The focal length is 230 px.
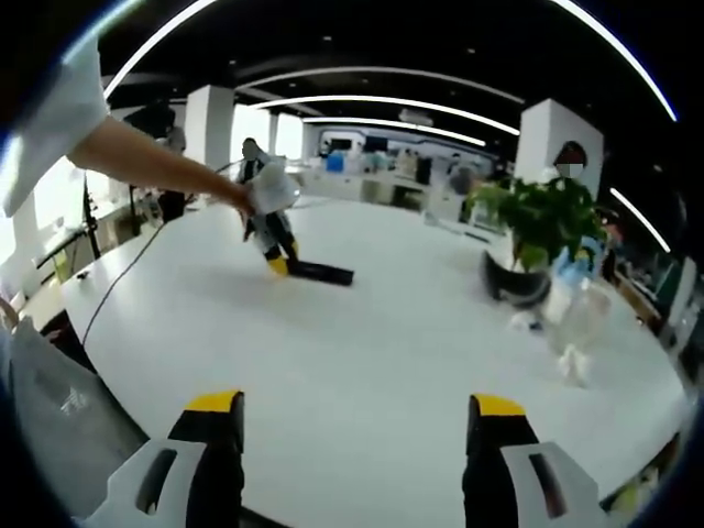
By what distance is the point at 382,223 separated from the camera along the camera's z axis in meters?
0.81

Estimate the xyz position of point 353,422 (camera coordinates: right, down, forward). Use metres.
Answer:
(-0.001, 0.137, 0.201)

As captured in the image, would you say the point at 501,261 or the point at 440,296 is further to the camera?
the point at 501,261

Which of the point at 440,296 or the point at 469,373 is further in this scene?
the point at 440,296

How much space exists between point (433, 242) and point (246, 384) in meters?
0.65

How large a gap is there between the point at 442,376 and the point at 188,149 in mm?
5062

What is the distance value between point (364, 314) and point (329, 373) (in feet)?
0.41

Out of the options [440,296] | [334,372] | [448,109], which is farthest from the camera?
[448,109]

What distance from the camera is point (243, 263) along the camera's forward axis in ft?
1.49

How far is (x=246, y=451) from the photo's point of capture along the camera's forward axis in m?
0.15

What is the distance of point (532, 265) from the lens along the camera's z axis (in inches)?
15.87

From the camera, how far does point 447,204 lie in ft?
8.25

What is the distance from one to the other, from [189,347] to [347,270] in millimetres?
300

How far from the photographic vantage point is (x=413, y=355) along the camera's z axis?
28.7 centimetres

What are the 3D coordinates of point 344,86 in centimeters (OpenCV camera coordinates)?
(-19.8, -413.1, 353.3)

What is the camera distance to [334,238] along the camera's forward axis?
0.63 metres

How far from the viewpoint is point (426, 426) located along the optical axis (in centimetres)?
20.0

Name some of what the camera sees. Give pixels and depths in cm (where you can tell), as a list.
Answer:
- grey chair (50, 419)
- potted green plant (532, 248): 39.1 cm
- cable (112, 286)
- white table (374, 363): 27.2 cm
